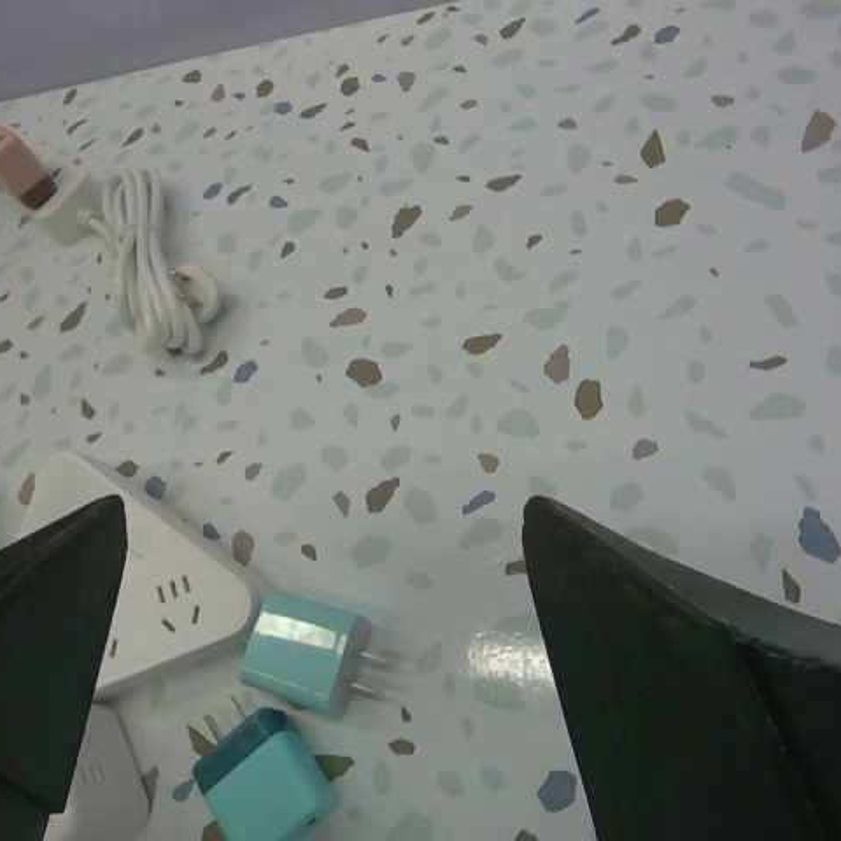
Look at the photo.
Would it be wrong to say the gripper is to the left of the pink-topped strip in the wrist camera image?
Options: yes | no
yes

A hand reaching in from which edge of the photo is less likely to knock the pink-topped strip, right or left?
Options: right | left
right

